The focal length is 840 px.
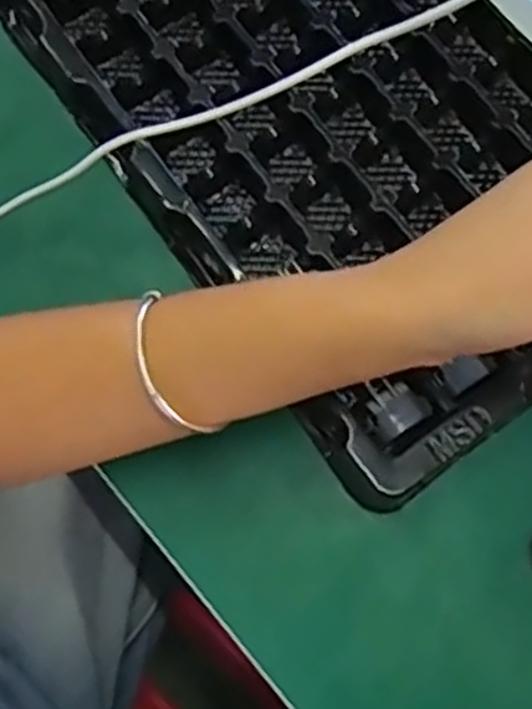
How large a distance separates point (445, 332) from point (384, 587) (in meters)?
0.13

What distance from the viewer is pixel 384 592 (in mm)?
372

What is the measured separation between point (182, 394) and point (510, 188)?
0.15 metres

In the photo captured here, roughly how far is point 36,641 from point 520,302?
379 mm

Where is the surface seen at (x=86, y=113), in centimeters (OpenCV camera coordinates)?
(-9.3, -12.5, 42.6)

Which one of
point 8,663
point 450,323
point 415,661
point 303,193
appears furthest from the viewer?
point 8,663

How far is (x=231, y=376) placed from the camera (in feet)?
1.09

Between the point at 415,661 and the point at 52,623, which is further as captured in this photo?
the point at 52,623

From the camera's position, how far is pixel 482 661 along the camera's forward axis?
0.36 metres

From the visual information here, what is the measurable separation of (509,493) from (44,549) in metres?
0.30

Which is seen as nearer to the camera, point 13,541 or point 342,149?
point 342,149

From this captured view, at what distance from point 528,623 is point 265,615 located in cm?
11.3

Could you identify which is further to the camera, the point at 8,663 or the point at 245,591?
the point at 8,663

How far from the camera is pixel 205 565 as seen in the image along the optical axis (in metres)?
0.38

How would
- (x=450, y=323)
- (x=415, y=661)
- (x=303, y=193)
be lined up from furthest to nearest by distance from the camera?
(x=303, y=193) > (x=415, y=661) > (x=450, y=323)

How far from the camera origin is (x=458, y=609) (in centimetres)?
36.9

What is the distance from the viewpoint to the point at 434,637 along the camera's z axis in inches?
14.45

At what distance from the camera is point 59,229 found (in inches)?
16.46

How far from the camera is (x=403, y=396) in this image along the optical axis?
1.227 ft

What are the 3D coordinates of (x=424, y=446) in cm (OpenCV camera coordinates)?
(6.7, 3.8, 35.5)

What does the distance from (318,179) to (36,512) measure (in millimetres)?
287

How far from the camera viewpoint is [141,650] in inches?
22.91

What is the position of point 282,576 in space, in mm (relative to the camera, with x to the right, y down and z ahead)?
(8, 98, 379)
